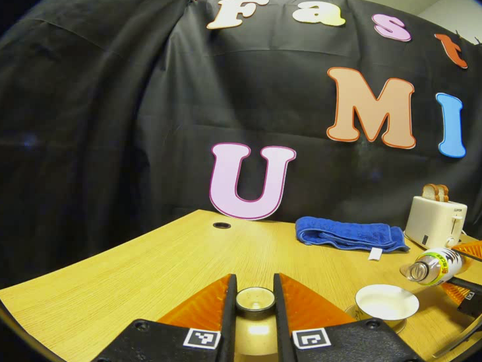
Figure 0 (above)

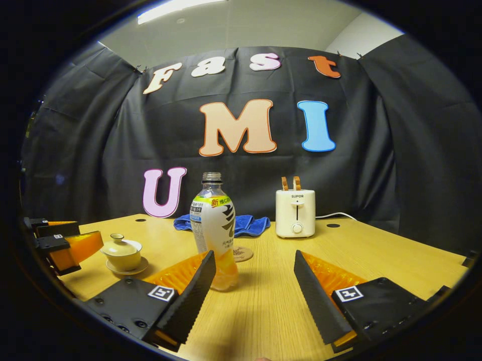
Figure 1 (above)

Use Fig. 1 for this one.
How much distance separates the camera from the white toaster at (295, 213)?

That's 411 mm.

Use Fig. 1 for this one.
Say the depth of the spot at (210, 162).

729 mm, roughly.

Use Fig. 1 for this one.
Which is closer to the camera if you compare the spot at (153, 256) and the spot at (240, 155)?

The spot at (153, 256) is closer to the camera.

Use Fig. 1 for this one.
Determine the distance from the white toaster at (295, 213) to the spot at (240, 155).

Best guess: 399 mm.

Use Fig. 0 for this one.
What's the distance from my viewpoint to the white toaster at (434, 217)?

It's 391 mm away.

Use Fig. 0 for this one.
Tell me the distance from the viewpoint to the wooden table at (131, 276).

It's 269 mm away.

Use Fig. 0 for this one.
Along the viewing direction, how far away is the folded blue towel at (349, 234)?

Maybe 512 mm.

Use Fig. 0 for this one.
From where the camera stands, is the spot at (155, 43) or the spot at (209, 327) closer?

The spot at (209, 327), I think.

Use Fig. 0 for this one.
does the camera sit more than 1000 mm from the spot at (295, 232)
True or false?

false

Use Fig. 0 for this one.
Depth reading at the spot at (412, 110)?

Depth: 549 mm.

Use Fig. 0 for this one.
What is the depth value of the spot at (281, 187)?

That's 717 mm.

